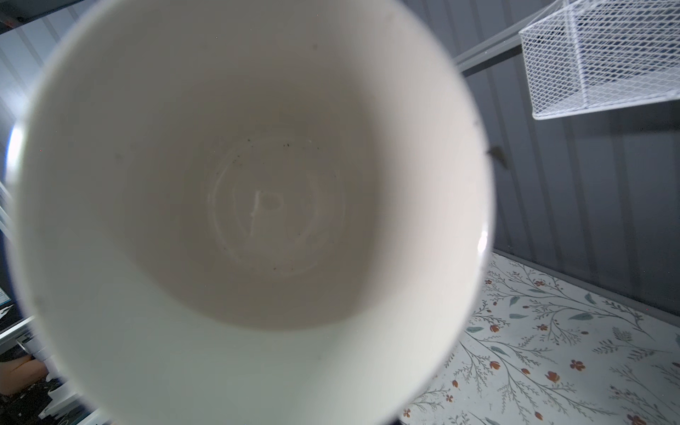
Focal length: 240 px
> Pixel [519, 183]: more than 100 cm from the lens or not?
No.
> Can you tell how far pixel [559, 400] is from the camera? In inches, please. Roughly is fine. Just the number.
13
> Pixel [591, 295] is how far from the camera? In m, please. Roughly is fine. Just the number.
0.44
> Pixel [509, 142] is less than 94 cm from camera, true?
Yes.
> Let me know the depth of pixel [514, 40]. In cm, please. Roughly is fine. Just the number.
39
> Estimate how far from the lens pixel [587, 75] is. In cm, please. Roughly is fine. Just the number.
25
